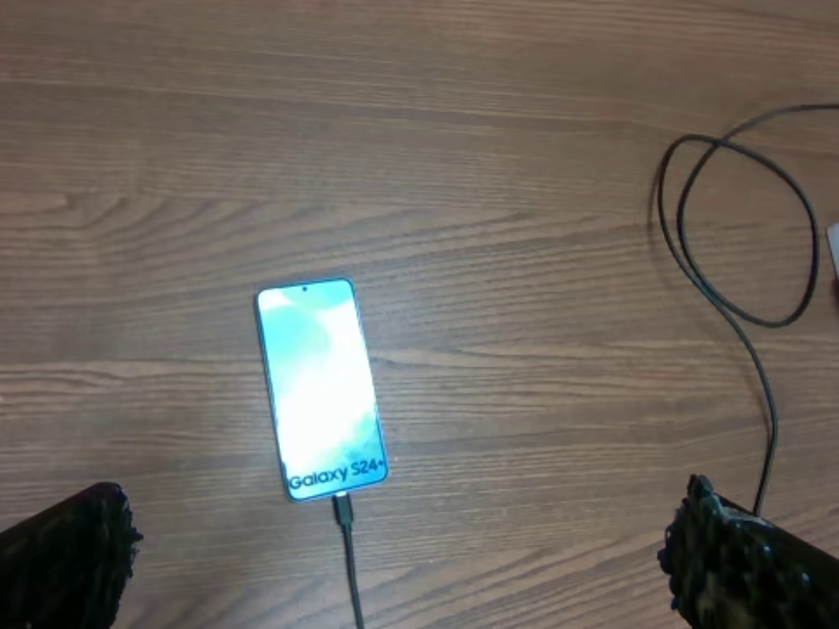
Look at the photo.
The gripper must shift which way to line up with the phone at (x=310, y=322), left or right? Tell me briefly. Left, no doubt.
What's the approach distance from the fingertips to the phone? Tell me briefly. Something like 312 mm.
